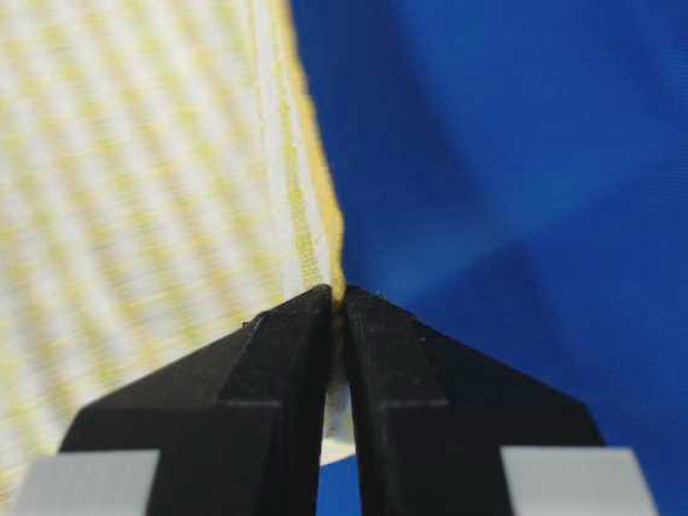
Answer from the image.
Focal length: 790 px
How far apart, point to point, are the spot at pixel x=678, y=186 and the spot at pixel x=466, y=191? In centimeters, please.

About 6.2 cm

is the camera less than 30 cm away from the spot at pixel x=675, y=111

Yep

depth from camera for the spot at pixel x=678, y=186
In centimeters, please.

About 23.3 cm

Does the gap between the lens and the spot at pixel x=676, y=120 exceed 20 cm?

Yep

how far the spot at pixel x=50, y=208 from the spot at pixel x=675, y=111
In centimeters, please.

About 18.9 cm

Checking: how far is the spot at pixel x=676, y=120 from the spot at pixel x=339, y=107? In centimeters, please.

About 10.2 cm

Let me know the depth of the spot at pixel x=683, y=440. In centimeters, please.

About 21.2 cm

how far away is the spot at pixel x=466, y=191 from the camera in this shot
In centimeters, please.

About 23.7 cm

